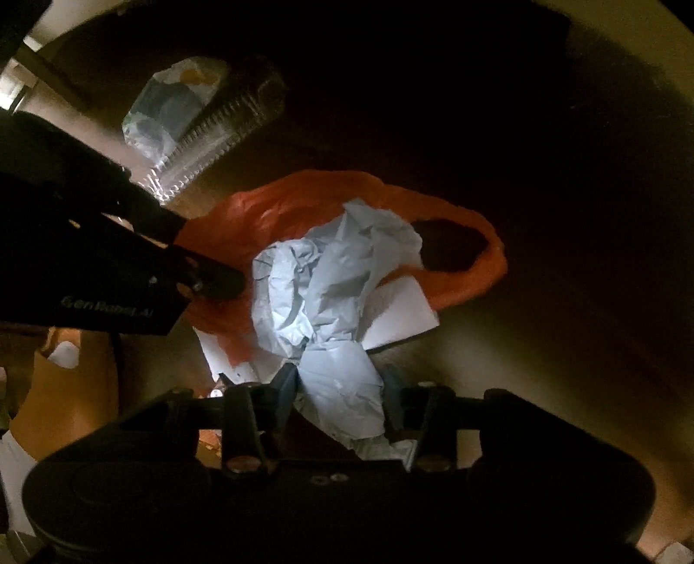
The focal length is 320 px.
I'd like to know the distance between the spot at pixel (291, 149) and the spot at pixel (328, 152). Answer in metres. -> 0.03 m
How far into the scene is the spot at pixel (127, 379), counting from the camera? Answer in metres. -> 0.24 m
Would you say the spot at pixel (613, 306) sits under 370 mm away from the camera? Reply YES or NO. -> YES
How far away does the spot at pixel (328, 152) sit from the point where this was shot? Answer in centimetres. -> 23 cm
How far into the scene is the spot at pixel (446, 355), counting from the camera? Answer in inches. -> 8 in
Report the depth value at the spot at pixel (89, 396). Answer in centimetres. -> 20 cm
